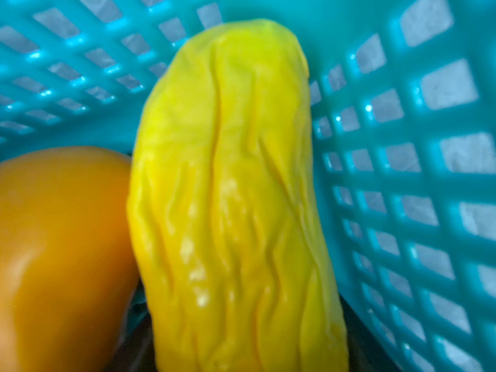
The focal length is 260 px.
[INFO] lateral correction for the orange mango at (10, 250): 6.6 cm left
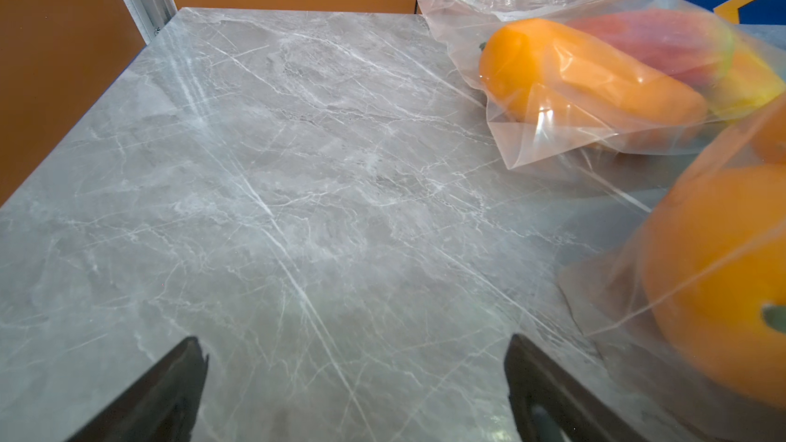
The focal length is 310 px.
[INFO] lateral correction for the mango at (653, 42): 21.5 cm right
